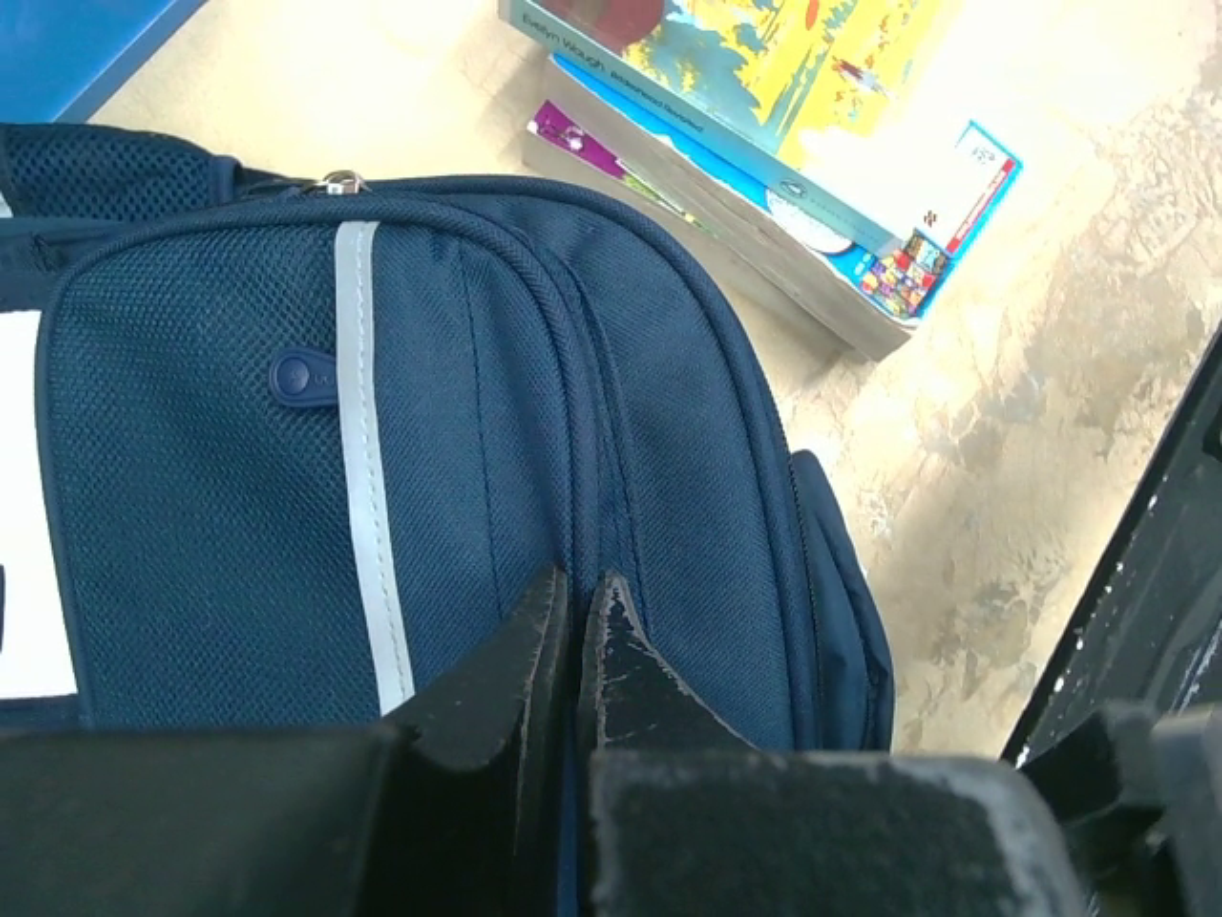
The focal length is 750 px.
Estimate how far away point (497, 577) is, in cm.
15.6
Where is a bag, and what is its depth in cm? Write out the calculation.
Location: (340, 402)
Edge pixels: (38, 426), (786, 447)
Span in pixels = √((786 - 38)² + (447 - 426)²) = 748 px
Actual span ≈ 17.0 cm
Distance from the camera = focal length · actual span / span in pixels = 750 · 17.0 / 748 = 17.0 cm
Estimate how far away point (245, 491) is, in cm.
16.3
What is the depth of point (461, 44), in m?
0.362
